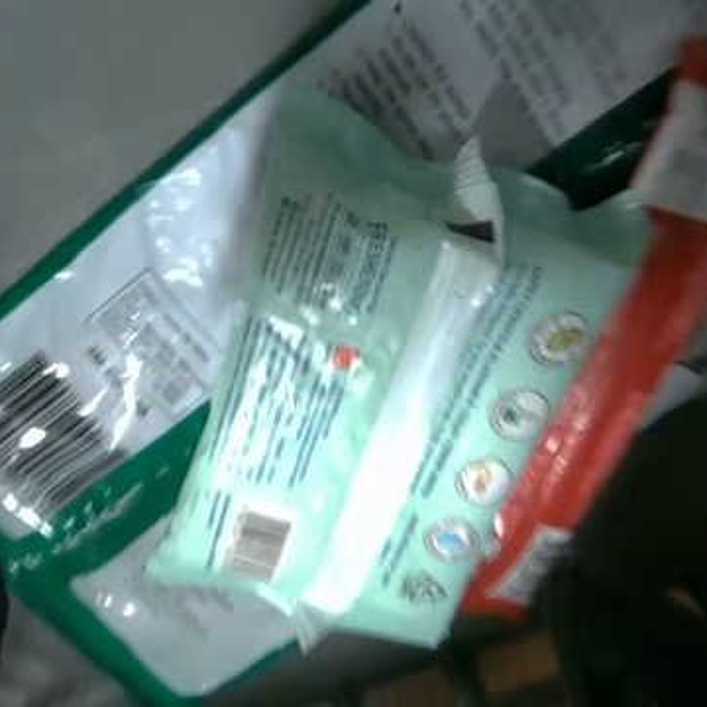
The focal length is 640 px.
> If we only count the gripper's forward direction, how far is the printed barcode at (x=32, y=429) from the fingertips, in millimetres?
About 70 mm along the axis.
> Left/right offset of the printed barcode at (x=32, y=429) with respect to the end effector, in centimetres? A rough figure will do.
Roughly 6 cm to the left.
